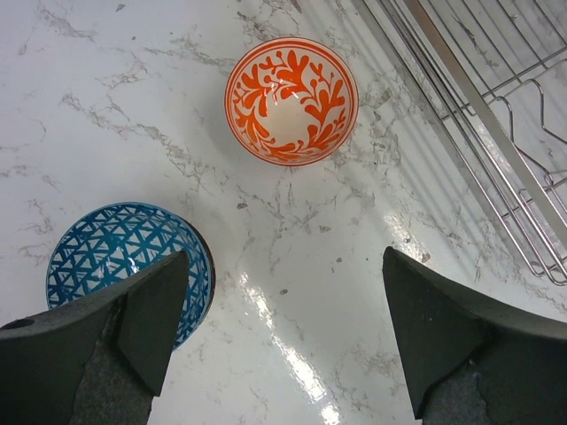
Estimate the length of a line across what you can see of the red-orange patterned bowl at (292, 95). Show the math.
True span ≈ 11.3 cm
Opposite edges: (225, 101), (357, 101)
Span in the image = 357 - 225 = 132 px
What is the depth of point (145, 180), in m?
0.349
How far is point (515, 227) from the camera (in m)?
0.346
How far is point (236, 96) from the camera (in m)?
0.309
